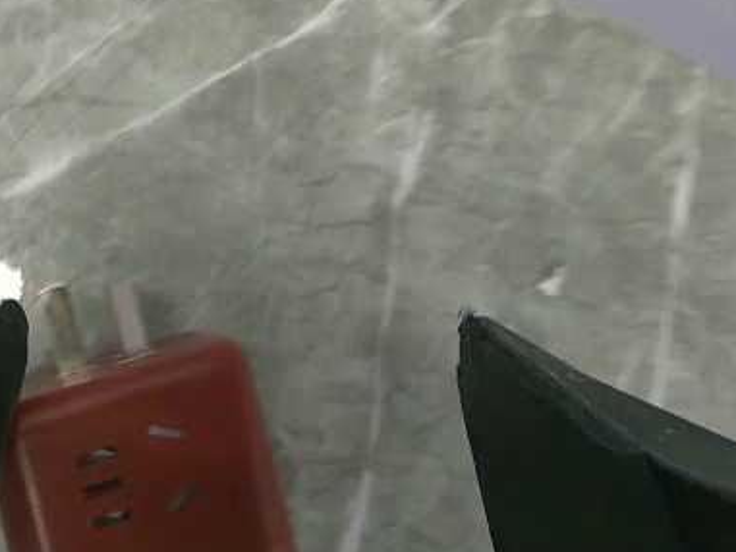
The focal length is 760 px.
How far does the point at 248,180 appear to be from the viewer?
0.215 m

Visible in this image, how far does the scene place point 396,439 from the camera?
0.753ft

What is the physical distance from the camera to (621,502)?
8.8cm

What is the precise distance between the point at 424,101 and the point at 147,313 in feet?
0.347

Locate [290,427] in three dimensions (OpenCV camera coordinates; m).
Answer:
(-0.022, 0.043, 0.218)

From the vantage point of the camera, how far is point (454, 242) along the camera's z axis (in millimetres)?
238

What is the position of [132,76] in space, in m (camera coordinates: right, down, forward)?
(-0.066, -0.056, 0.203)

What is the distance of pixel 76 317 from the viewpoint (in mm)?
196

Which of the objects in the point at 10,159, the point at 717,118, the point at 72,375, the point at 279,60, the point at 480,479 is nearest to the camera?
the point at 480,479

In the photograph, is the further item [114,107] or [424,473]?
[424,473]

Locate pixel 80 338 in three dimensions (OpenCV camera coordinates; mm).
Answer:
(-77, 17, 197)

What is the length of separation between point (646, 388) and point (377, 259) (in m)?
0.102

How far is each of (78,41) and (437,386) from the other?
14.5 centimetres

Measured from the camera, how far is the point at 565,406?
0.103m

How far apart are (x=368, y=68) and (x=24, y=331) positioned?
0.131 m

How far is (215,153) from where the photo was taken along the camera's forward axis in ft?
0.694

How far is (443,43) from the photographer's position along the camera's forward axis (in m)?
0.239

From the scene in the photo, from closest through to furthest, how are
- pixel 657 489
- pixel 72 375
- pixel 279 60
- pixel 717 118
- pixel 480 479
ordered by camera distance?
1. pixel 657 489
2. pixel 480 479
3. pixel 72 375
4. pixel 279 60
5. pixel 717 118

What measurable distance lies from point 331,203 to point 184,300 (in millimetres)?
52

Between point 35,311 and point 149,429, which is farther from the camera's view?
point 35,311

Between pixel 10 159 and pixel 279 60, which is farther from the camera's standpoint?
pixel 279 60

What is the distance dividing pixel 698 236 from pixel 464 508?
0.403ft

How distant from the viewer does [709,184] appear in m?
0.274
